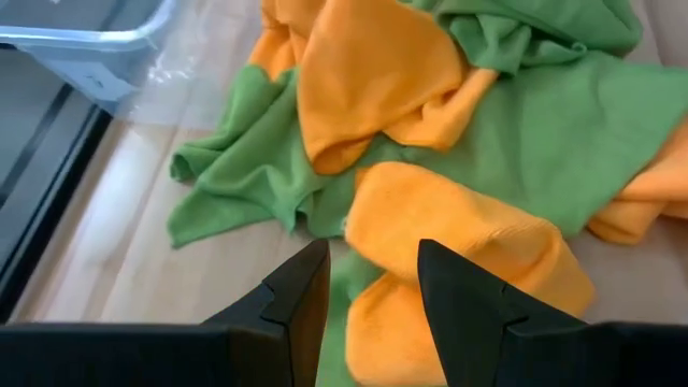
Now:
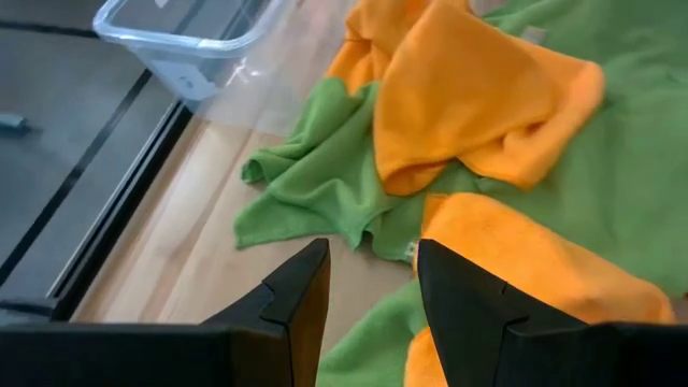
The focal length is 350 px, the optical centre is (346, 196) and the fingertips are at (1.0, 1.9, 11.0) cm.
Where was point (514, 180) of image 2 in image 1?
[433, 145]
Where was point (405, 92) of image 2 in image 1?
[325, 73]
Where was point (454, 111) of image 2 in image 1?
[373, 87]
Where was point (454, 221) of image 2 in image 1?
[377, 190]
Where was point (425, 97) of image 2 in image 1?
[344, 76]
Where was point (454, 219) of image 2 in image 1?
[377, 188]
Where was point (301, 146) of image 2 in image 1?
[226, 136]
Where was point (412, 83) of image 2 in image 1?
[330, 63]
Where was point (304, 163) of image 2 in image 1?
[231, 153]
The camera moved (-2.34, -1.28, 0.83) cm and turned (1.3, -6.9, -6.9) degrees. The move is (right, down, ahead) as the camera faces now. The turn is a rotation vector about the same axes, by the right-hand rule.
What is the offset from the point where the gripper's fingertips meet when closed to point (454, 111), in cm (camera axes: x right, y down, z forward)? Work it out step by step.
Same point in image 1: (373, 87)
Lens distortion: small
Corrected for the turn = (373, 87) rotated by (-1.3, 6.9, 6.9) degrees = (428, 100)
Disparity in x = 428 - 454 = -26 px
Pixels from centre = 428 - 346 = 82 px
Depth = (focal length * move right - pixels from centre * move ahead) / disparity = (350 * (-2.34) - 82 * 0.83) / (-26) = (-819 - 68.06) / (-26) = -887.06 / (-26) = 34.1 cm
Right of the camera = (x - centre x) * depth / focal length = (454 - 346) * 34.1 / 350 = 10.5 cm
Down from the camera = (y - centre y) * depth / focal length = (111 - 196) * 34.1 / 350 = -8.3 cm
From the fingertips = (right, down, depth) - fingertips = (10.5, -8.3, 34.1) - (1.0, 1.9, 11.0) = (9.5, -10.2, 23.1) cm
Between the fingers? no
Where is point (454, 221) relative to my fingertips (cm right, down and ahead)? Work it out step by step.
Same point in image 1: (377, 190)
Lens distortion: small
Corrected for the turn = (377, 190) rotated by (-1.3, 6.9, 6.9) degrees = (420, 204)
Disparity in x = 420 - 454 = -34 px
Pixels from centre = 420 - 346 = 74 px
Depth = (focal length * move right - pixels from centre * move ahead) / disparity = (350 * (-2.34) - 74 * 0.83) / (-34) = (-819 - 61.42) / (-34) = -880.42 / (-34) = 25.9 cm
Right of the camera = (x - centre x) * depth / focal length = (454 - 346) * 25.9 / 350 = 8.0 cm
Down from the camera = (y - centre y) * depth / focal length = (221 - 196) * 25.9 / 350 = 1.9 cm
From the fingertips = (right, down, depth) - fingertips = (8.0, 1.9, 25.9) - (1.0, 1.9, 11.0) = (7.0, 0.0, 14.9) cm
Between the fingers? no
